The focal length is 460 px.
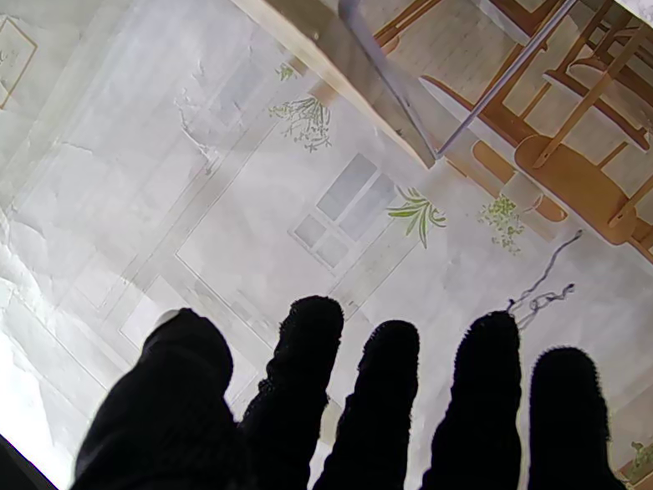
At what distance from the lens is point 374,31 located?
653 millimetres

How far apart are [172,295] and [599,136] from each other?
63.4 centimetres

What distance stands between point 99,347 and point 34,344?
14.5 cm

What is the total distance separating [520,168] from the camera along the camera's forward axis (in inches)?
23.56

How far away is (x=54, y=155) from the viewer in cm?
78.5

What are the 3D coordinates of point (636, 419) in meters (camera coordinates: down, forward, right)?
(0.226, 0.568, 0.403)

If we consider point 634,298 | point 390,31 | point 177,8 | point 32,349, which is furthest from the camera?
point 32,349

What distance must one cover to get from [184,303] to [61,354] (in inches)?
10.53

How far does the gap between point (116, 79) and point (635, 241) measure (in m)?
0.786

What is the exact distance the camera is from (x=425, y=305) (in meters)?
0.617

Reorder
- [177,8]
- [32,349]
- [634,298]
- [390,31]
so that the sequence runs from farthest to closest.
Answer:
[32,349] → [177,8] → [390,31] → [634,298]

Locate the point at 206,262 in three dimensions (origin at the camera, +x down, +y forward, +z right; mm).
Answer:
(28, 698, -182)

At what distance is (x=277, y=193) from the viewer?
0.674 m

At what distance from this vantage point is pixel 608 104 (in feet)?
1.902

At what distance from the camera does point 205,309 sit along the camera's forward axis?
0.696m

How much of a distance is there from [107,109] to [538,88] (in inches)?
25.30

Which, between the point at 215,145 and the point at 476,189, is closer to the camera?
the point at 476,189

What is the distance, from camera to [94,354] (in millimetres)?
756

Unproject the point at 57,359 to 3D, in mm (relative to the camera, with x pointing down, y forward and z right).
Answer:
(201, 783, -469)

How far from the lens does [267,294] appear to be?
0.672 m

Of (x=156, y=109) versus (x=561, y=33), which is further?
(x=156, y=109)

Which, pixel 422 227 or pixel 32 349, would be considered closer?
pixel 422 227

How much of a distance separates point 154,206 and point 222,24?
290mm
